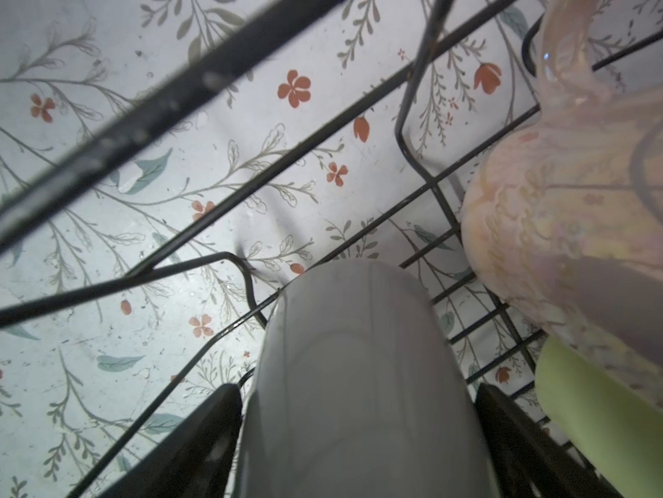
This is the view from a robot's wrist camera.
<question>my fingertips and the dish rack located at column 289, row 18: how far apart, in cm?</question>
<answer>Distance is 9.8 cm.</answer>
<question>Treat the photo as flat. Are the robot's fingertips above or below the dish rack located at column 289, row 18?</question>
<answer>The robot's fingertips appear below the dish rack located at column 289, row 18 in the photo.</answer>
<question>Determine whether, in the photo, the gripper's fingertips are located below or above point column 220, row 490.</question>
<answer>In the photo, the gripper's fingertips are above point column 220, row 490.</answer>
